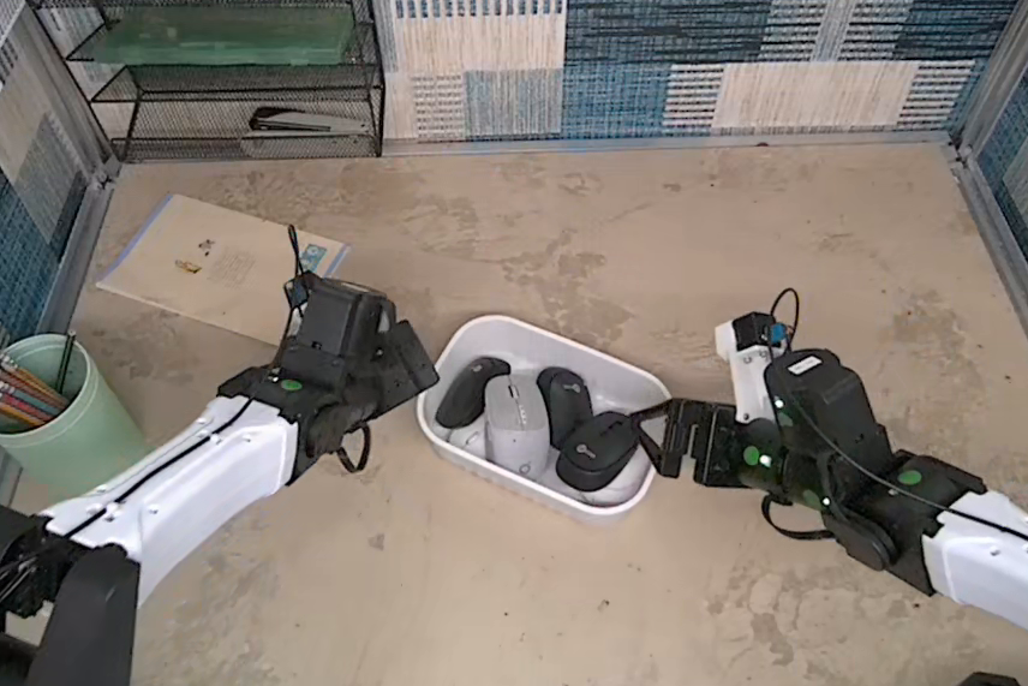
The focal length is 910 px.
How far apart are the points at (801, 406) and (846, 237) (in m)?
0.53
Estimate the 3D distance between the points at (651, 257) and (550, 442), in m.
0.30
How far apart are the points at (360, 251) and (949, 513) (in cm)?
73.0
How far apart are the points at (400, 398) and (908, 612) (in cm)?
51.3
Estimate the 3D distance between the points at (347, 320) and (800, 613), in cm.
51.5
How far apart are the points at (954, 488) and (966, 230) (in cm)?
62.4
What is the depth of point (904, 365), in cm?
102.2
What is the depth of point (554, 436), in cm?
91.4
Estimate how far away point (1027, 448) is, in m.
0.95
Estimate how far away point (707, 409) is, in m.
0.75
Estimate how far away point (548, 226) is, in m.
1.15
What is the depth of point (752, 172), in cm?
120.7
